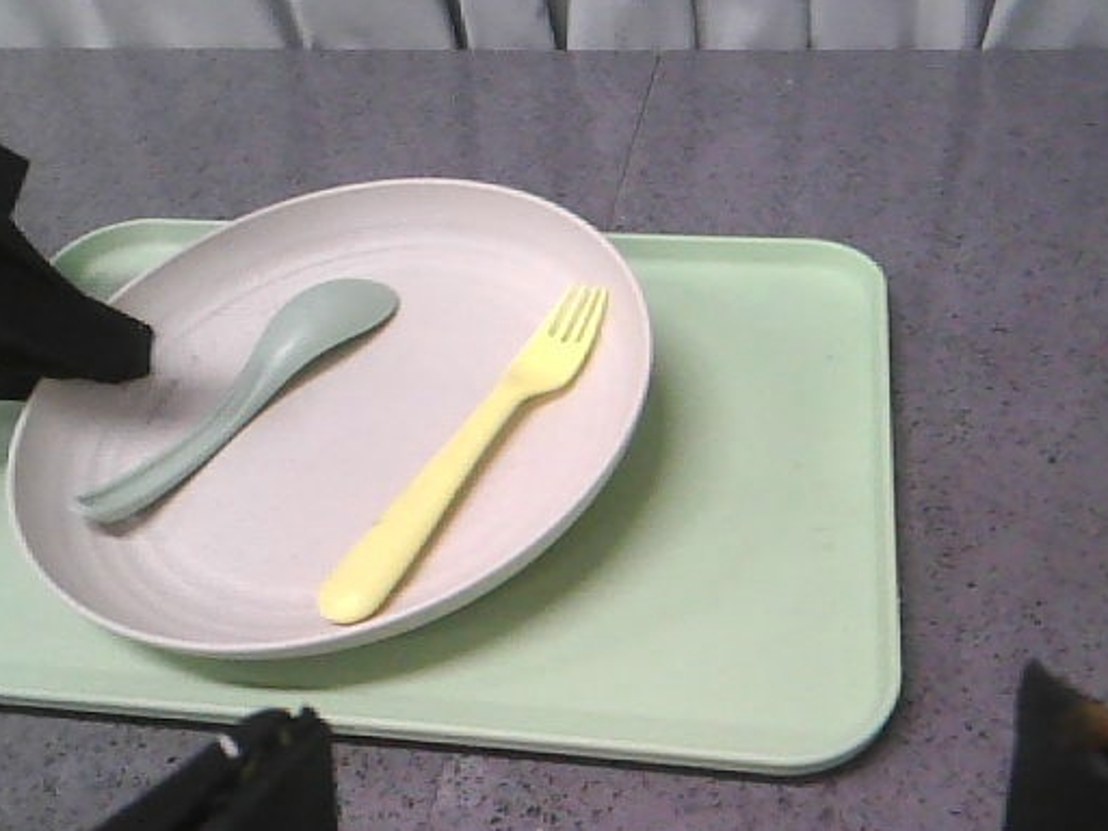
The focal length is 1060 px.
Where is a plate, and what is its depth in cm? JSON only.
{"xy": [219, 570], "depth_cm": 36.3}
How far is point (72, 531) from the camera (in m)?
0.357
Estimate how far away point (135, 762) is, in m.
0.315
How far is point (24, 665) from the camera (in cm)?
34.0
